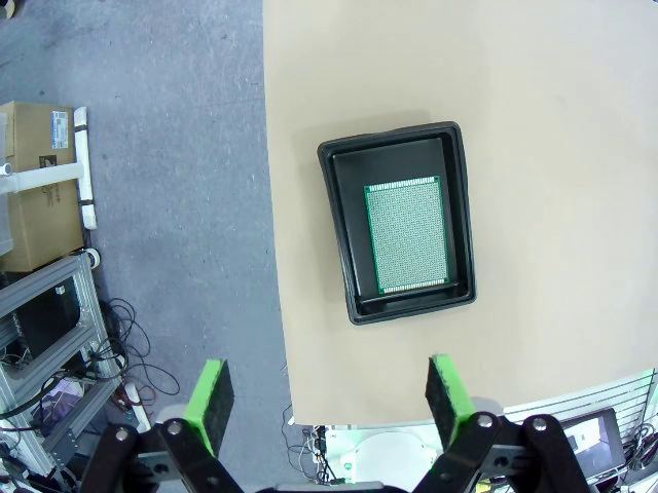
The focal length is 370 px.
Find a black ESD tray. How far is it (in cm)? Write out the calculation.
Position in the image: (339, 227)
Opposite edges: (337, 234), (468, 209)
Apparent size = √((468 - 337)² + (234 - 209)²) = 133 px
Real size ≈ 13.3 cm
Distance = focal length × real size / apparent size = 370 × 13.3 / 133 = 37.0 cm
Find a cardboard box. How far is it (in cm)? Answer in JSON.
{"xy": [43, 228], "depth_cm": 105.6}
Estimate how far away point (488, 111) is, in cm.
34.9
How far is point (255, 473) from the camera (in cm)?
167.9
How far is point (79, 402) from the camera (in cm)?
114.2
